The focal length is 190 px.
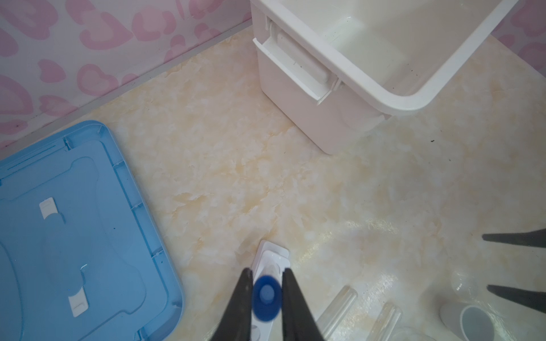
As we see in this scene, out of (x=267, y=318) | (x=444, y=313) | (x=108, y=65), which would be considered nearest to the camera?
(x=267, y=318)

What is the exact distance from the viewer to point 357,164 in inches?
12.99

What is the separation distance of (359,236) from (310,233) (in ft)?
0.25

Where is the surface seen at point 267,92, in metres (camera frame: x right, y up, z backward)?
(0.004, 0.130, -0.344)

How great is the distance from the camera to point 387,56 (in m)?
0.40

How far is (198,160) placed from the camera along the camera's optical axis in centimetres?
32.2

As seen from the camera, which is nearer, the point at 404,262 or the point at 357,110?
the point at 357,110

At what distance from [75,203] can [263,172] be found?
0.950ft

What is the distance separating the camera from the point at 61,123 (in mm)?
346

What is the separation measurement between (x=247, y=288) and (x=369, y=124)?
0.670ft

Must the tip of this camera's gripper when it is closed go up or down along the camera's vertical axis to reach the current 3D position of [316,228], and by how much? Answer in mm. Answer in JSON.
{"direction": "down", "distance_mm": 34}

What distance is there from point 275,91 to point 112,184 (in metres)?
0.29

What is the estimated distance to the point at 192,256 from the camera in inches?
10.99

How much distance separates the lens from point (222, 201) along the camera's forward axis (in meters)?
0.30

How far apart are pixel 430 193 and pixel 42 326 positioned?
1.925 feet

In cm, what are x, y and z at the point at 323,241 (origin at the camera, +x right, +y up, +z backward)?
(8.9, -10.3, -29.2)

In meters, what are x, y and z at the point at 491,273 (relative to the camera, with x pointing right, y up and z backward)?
(0.340, -0.145, -0.288)

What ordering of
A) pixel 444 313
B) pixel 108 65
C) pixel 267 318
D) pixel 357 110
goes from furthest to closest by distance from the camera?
pixel 108 65
pixel 444 313
pixel 357 110
pixel 267 318

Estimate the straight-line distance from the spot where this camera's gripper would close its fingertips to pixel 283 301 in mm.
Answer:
16

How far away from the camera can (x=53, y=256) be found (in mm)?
267

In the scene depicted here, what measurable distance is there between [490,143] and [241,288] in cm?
51.3

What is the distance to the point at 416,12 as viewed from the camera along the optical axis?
1.116ft

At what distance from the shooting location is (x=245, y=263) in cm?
27.9

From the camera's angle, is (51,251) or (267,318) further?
(51,251)

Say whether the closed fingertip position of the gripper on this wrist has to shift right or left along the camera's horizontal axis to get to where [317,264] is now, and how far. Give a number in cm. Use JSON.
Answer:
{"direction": "right", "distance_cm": 7.7}

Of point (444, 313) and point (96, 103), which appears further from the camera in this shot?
point (96, 103)

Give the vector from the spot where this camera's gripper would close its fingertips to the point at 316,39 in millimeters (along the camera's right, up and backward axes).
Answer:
(47, 163, -82)
